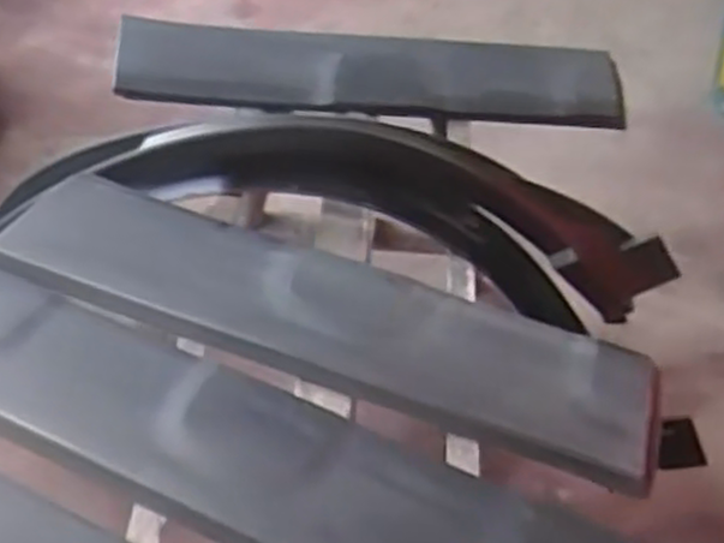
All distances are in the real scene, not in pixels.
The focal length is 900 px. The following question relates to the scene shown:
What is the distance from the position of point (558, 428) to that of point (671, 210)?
33.05 inches

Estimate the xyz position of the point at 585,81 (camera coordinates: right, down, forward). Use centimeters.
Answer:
(25.6, -21.8, 103.4)

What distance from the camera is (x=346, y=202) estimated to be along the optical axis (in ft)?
2.965

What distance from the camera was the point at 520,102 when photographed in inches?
40.74

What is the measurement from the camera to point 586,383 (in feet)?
2.489

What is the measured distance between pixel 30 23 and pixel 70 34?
0.294 feet

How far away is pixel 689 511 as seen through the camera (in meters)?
1.130

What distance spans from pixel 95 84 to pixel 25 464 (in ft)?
3.898

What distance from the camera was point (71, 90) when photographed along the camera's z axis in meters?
1.703

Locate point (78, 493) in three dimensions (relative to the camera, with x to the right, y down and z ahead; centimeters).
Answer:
(-21.2, 16.6, 67.4)

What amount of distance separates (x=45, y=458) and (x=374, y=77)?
56.8 cm

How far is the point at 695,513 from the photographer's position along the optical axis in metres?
1.125

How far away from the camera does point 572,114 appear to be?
103.4 cm

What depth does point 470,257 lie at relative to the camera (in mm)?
902

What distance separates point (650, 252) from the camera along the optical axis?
96.2 centimetres

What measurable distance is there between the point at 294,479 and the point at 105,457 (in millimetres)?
148

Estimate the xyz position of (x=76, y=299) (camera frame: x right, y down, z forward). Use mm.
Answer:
(-248, 25, 783)

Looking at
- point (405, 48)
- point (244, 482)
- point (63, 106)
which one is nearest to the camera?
point (244, 482)

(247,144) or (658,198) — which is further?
(658,198)

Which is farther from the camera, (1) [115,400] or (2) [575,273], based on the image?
(2) [575,273]

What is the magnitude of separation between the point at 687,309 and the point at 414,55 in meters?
0.564

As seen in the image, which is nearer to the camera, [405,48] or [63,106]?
[405,48]

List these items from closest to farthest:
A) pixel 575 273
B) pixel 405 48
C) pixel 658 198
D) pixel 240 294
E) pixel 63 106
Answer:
pixel 240 294
pixel 575 273
pixel 405 48
pixel 658 198
pixel 63 106
